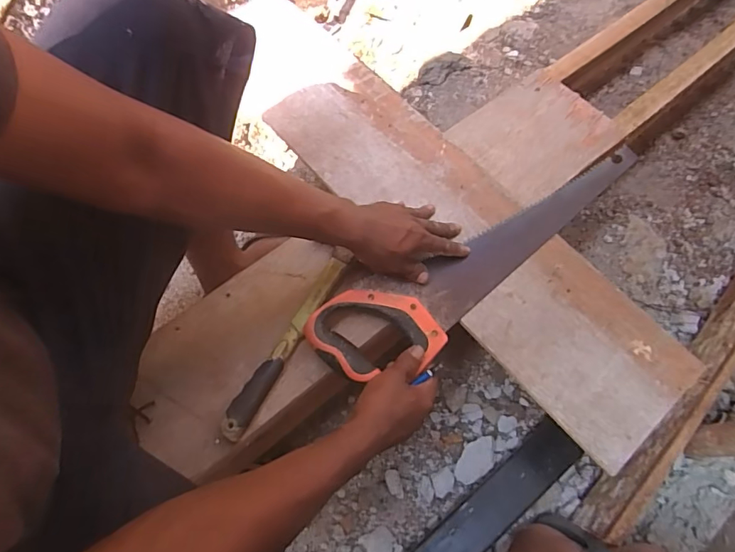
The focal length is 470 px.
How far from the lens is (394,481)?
0.628 m

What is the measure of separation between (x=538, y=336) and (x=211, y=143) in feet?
1.347

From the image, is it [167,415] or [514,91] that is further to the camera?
[514,91]

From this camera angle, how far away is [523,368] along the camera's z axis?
1.751ft

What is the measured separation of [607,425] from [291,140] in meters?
0.541

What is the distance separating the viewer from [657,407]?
516mm

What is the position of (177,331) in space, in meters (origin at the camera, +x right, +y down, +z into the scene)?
(-0.233, 0.068, 0.571)

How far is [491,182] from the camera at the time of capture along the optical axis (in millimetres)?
642

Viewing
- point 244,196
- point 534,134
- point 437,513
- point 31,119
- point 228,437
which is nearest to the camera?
point 31,119

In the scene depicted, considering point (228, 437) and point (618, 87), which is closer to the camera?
point (228, 437)

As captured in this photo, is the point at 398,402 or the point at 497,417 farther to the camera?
the point at 497,417

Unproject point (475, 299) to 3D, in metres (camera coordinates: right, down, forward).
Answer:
(0.132, 0.029, 0.570)

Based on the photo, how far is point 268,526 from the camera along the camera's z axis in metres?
0.345

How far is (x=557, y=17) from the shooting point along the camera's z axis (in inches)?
37.94

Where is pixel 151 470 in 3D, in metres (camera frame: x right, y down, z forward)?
(-0.209, 0.188, 0.451)

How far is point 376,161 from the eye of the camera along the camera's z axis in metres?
0.652

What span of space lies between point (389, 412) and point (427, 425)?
0.242 m

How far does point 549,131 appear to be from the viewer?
693 millimetres

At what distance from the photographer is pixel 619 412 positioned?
516 mm

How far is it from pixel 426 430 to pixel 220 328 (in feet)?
1.059

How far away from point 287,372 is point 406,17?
0.806 meters

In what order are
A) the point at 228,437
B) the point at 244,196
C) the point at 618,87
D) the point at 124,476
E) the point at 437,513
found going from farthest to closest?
the point at 618,87, the point at 437,513, the point at 228,437, the point at 124,476, the point at 244,196

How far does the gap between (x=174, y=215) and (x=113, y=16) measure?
0.527ft
